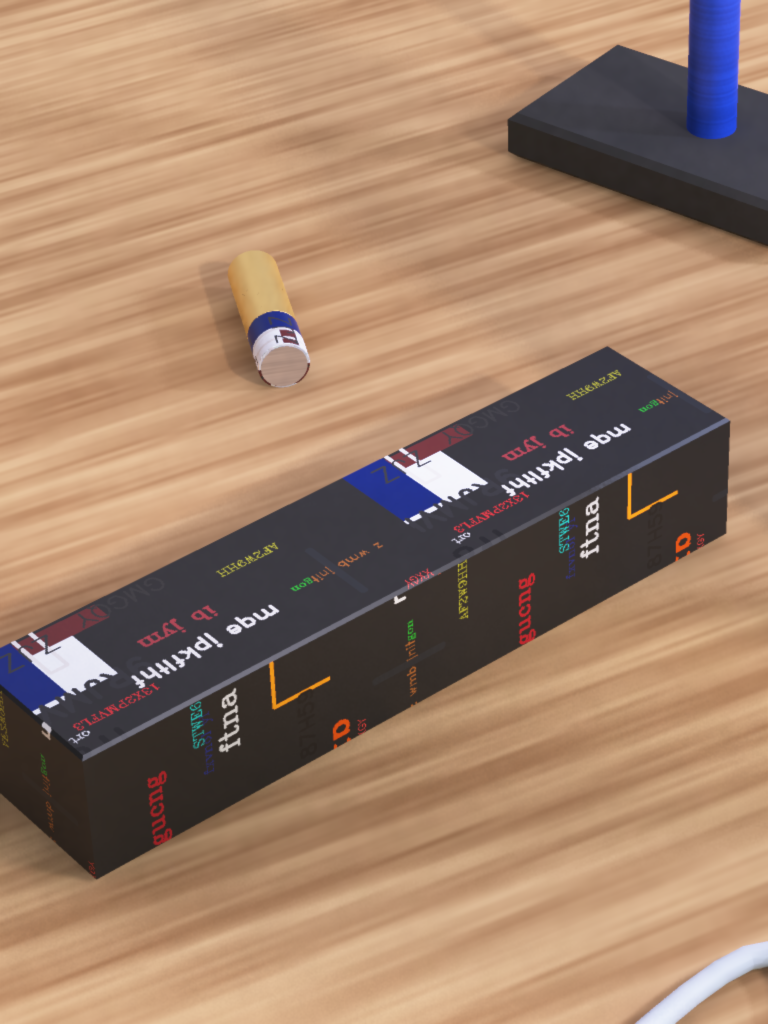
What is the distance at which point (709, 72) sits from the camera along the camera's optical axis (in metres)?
0.929

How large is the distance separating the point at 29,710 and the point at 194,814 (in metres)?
0.047

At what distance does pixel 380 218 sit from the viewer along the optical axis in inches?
37.05

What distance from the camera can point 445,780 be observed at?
2.422 ft

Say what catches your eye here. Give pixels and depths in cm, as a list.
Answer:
- battery (268, 319): 87.3 cm

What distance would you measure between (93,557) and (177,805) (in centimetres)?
11.0

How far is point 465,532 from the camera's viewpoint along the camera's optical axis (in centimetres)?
75.4

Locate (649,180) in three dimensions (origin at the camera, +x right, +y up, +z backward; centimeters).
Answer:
(7.8, 9.7, -93.5)

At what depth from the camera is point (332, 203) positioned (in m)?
0.949

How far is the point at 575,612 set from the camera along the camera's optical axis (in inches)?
30.85

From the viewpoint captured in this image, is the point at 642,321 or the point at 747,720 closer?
the point at 747,720

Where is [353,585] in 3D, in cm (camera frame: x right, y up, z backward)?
(-0.7, -1.7, -73.9)

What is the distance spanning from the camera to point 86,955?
696 mm

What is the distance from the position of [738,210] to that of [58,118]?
220 mm

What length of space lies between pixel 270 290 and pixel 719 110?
0.150 metres

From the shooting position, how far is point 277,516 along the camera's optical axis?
2.500ft

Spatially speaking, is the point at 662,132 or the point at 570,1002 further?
the point at 662,132

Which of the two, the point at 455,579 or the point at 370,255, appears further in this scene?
the point at 370,255
